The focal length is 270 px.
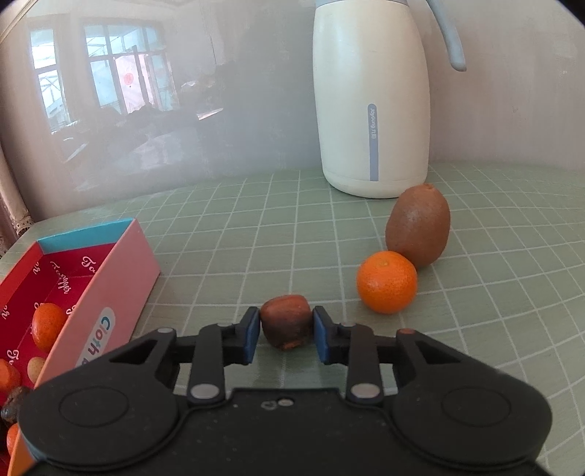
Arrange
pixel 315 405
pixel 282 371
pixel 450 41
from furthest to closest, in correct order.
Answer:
pixel 450 41
pixel 282 371
pixel 315 405

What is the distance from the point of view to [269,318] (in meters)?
0.13

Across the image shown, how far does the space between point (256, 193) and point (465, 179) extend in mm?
268

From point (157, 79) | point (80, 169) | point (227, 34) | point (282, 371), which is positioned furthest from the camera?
point (80, 169)

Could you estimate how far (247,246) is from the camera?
0.797 ft

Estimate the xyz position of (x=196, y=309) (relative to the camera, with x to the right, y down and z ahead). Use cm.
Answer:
(-6.6, 4.5, 19.0)

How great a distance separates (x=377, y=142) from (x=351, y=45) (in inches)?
3.84

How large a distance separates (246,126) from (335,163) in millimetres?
160

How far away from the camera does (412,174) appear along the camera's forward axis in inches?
10.04

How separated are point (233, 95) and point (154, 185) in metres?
0.21

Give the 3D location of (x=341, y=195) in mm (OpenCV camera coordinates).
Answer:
(61, -58, 292)

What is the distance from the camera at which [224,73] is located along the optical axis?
0.32m

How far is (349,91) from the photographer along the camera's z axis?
0.717 feet

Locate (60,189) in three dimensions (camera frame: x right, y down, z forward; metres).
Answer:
(-0.501, -0.131, 0.440)

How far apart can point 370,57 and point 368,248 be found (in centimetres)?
17.4

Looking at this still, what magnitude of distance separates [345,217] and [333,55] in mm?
160

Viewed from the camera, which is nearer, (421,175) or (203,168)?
(421,175)

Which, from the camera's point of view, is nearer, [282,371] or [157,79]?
[282,371]

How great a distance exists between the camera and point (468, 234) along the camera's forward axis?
0.21 meters

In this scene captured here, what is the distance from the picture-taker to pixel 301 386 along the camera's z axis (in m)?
0.13

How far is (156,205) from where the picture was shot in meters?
0.35

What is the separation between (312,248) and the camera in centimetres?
22.8

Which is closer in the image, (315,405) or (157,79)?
(315,405)
